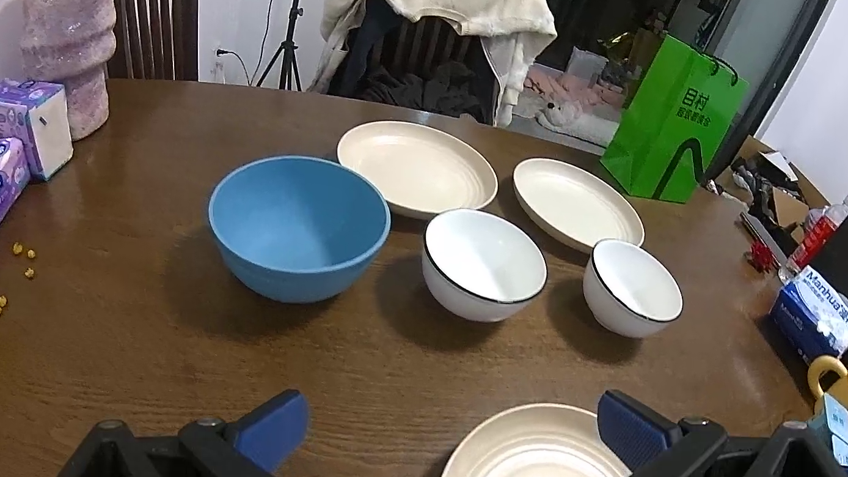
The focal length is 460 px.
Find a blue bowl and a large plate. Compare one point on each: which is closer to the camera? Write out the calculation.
Blue bowl: pixel (298, 225), depth ≈ 41.6 cm
Large plate: pixel (427, 173), depth ≈ 56.8 cm
Depths: 41.6 < 56.8
Closer: blue bowl
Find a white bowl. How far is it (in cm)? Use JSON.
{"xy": [485, 269], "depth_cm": 45.7}
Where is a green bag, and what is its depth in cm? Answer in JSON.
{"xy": [675, 123], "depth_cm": 65.6}
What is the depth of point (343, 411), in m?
0.324
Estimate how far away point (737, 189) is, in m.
2.348
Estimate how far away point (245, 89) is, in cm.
61.7
